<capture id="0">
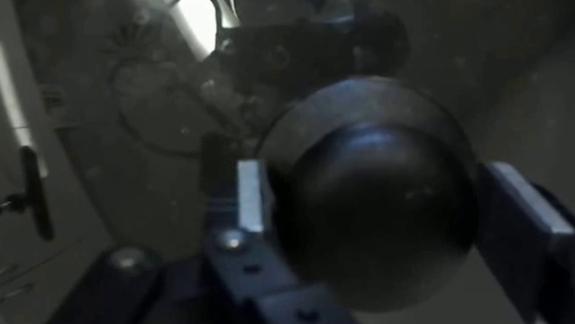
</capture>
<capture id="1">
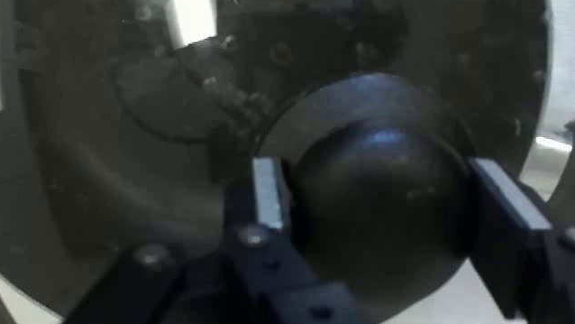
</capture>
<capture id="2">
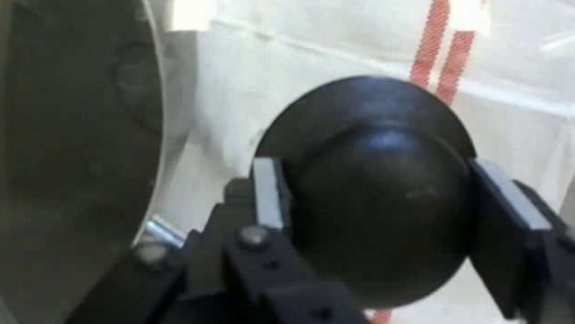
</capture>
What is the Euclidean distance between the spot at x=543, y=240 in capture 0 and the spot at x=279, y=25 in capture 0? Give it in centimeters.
9.0
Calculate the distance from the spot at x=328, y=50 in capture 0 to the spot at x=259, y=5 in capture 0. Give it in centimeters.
2.3
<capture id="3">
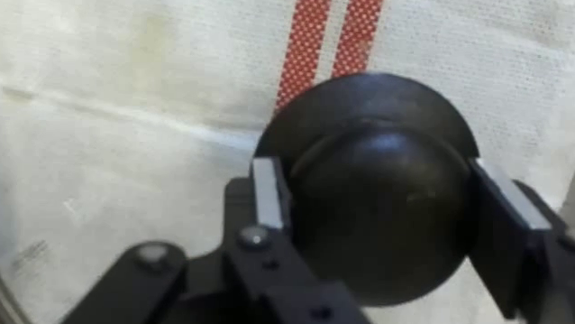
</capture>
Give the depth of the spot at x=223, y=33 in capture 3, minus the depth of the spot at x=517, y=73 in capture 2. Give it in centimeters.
-14.0
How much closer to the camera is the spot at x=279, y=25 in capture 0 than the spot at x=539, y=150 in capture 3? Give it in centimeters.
3.3
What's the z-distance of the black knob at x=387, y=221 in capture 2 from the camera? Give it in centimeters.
15.7
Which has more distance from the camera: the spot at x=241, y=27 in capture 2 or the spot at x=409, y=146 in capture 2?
spot at x=241, y=27 in capture 2
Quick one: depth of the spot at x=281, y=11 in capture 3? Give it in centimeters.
19.9
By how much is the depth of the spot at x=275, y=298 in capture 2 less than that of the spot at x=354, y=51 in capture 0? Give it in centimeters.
8.6
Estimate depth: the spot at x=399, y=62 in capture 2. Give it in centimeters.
34.2
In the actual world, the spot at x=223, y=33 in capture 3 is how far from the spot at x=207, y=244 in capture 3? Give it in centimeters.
7.1
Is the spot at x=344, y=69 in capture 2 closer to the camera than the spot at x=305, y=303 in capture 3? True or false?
false
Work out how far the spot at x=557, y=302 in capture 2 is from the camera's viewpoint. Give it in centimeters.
11.2
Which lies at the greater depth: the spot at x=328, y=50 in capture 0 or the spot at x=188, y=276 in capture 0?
spot at x=328, y=50 in capture 0
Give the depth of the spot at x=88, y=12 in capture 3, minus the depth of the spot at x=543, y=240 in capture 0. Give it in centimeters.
6.1
